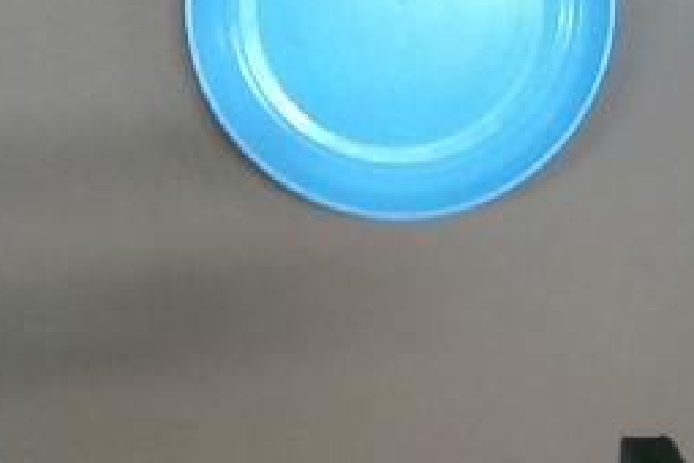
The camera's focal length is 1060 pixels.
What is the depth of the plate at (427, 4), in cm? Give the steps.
Real size ≈ 19.6 cm
Edge pixels: (186, 4), (613, 4)
Size in the image = 613 - 186 = 427 px
Depth = focal length * real size / size in the image = 1060 * 19.6 / 427 = 48.7 cm
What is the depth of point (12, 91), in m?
0.51
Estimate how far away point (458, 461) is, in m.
0.52
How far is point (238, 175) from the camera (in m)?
0.51
